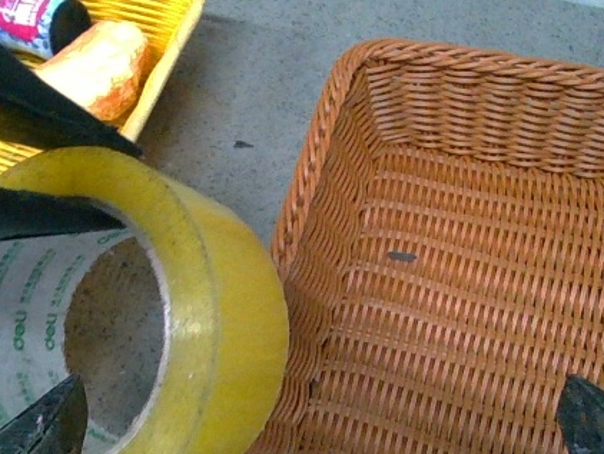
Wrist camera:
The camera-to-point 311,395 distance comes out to 297 millimeters.
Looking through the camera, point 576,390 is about 98 millimeters away.
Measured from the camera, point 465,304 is 320 millimeters away.
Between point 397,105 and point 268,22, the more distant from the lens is point 268,22.
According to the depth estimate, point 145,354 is 317 millimeters from the camera.
